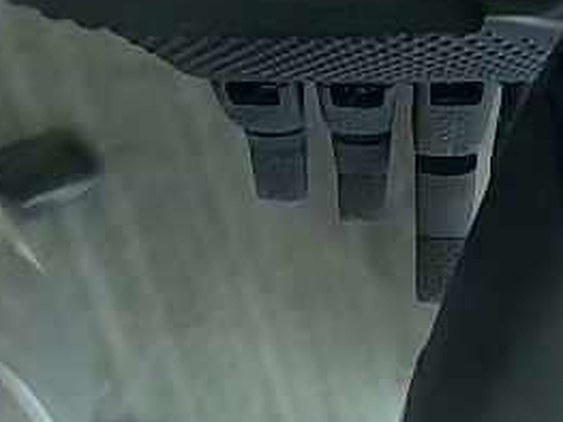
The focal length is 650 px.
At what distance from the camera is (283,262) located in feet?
2.789

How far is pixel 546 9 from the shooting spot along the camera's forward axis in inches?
2.43

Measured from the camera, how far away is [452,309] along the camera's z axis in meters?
0.076

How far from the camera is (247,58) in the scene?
100 millimetres

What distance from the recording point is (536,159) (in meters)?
0.063

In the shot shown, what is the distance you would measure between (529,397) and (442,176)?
0.086 m

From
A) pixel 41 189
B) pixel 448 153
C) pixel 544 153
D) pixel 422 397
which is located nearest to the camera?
pixel 544 153

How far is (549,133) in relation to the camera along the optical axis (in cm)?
6.2

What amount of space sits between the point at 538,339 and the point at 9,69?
710 mm

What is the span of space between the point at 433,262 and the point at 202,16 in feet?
0.357

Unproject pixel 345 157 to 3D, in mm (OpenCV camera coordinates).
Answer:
(17, -14, 165)

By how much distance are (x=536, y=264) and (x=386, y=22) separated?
30 millimetres

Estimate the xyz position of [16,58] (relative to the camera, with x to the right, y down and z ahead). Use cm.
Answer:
(-25.2, -14.9, 69.6)

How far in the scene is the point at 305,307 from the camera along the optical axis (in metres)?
0.876

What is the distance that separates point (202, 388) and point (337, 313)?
0.198 m

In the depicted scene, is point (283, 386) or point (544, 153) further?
point (283, 386)

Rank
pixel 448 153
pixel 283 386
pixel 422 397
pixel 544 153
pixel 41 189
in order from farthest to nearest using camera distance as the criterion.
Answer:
pixel 283 386, pixel 41 189, pixel 448 153, pixel 422 397, pixel 544 153

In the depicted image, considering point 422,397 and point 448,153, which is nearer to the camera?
point 422,397

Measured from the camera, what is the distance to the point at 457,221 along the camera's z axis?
152 mm

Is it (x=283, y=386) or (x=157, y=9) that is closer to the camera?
(x=157, y=9)

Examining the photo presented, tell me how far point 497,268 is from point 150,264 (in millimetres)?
732

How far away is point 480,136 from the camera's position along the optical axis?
0.134 meters

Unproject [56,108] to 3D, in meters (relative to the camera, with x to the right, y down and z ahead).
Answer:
(-0.222, -0.105, 0.717)
